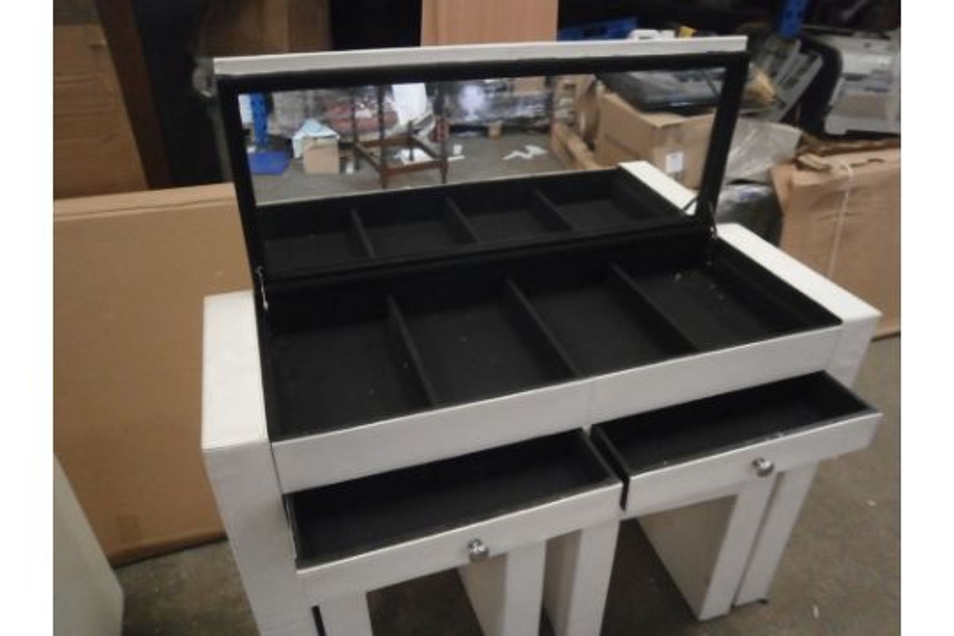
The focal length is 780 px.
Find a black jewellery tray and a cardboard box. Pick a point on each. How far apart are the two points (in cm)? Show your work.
Black jewellery tray: pixel (492, 257), depth ≈ 115.5 cm
Cardboard box: pixel (138, 357), depth ≈ 134.8 cm
Offset in the image plane ≈ 63.1 cm
Depth offset = 134.8 - 115.5 = 19.3 cm
Total distance = √(offset in the image plane² + depth offset²) = √(63.1² + 19.3²) = 66.0 cm
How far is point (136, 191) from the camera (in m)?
1.300
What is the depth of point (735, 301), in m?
1.214
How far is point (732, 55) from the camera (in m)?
1.129
